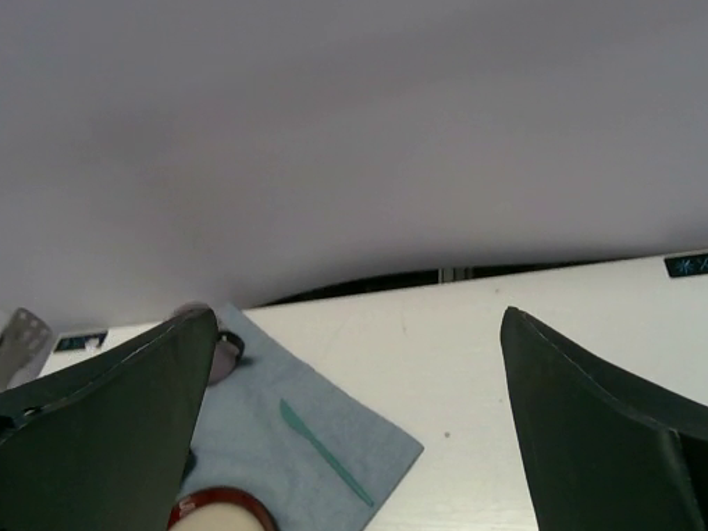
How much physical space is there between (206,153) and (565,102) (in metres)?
0.408

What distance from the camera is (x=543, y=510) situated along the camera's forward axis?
0.115 metres

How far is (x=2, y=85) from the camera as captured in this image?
0.609m

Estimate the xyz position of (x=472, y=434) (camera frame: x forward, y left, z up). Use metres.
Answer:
(0.607, -0.133, -0.190)

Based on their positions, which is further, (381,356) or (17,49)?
(381,356)

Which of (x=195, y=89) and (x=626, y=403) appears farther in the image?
(x=195, y=89)

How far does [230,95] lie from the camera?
0.590 m

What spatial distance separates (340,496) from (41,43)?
0.576m

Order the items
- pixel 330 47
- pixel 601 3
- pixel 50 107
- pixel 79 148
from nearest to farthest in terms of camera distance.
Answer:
pixel 601 3, pixel 330 47, pixel 50 107, pixel 79 148

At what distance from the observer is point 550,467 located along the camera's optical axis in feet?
0.362

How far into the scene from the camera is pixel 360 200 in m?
0.688

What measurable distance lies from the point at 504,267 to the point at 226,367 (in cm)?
41.6

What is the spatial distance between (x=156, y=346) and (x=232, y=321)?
29.45 inches

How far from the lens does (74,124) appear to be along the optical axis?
0.644m

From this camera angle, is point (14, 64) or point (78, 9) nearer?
point (78, 9)

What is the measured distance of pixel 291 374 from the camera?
0.746 meters

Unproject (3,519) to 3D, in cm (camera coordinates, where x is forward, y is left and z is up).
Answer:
(6.7, 4.2, -3.0)

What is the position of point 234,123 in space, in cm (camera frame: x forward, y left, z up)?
(61.7, 13.4, 16.0)

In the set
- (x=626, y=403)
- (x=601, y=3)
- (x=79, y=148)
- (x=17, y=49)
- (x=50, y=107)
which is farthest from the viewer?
(x=79, y=148)

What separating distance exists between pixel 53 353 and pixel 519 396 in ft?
3.338

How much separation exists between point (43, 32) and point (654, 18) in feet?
1.908

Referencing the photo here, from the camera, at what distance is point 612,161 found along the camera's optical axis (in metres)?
0.580

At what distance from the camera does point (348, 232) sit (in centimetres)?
73.9
